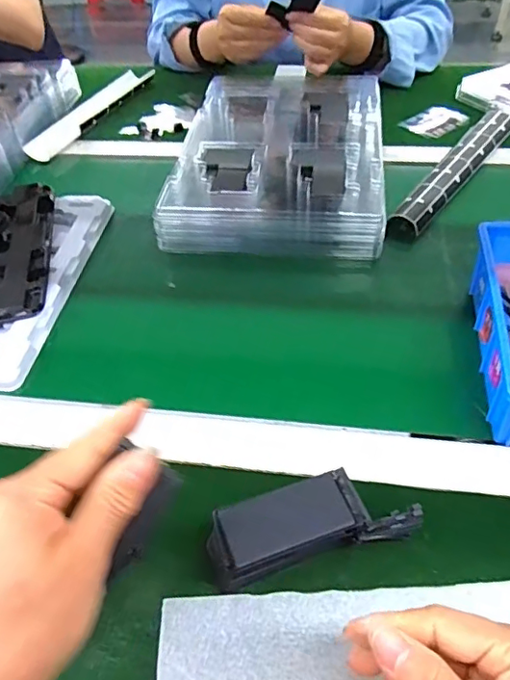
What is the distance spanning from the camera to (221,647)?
306 mm

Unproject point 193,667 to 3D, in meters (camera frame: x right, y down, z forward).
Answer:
(-0.034, 0.181, 0.299)

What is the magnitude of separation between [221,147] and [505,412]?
0.44 m

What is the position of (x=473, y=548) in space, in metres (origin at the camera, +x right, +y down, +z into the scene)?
(0.135, 0.129, 0.336)

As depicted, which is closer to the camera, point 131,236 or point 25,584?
point 25,584

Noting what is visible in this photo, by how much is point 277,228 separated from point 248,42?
1.225ft

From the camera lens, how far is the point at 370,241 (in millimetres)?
554

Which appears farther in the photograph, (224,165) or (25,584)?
(224,165)

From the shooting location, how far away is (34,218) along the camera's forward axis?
59.8 cm

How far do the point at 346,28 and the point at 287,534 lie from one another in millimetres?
689

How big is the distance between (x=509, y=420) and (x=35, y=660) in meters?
0.31

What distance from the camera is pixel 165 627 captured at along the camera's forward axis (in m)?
0.32

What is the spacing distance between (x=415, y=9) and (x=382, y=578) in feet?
2.93

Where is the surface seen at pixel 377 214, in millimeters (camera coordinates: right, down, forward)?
(124, -127, 549)

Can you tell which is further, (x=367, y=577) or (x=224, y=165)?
(x=224, y=165)

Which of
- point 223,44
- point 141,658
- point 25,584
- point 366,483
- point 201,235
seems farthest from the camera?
point 223,44

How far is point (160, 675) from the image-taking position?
0.972 feet

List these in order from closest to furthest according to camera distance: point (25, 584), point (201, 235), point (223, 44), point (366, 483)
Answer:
point (25, 584), point (366, 483), point (201, 235), point (223, 44)

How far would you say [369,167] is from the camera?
588mm

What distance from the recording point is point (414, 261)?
54.9 cm

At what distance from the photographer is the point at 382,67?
0.83 meters

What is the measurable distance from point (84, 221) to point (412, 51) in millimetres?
581

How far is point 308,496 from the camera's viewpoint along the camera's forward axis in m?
0.33
